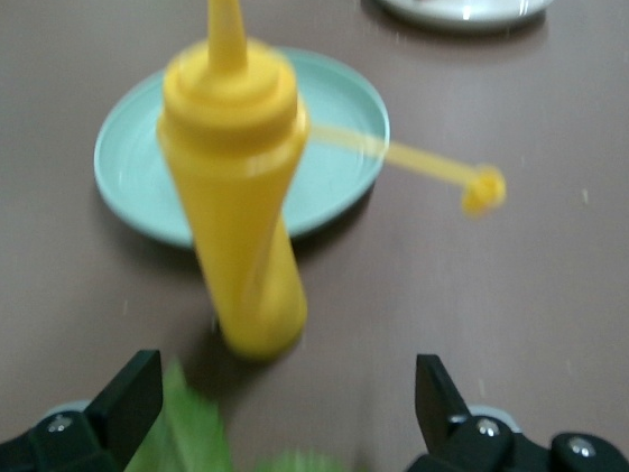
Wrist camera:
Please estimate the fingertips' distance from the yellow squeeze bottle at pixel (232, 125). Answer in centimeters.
Roughly 9.8 centimeters
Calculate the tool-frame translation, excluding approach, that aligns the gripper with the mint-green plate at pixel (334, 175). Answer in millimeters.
Right 21 millimeters; up 65 millimeters
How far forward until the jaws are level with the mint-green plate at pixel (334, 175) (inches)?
Roughly 5.0 inches
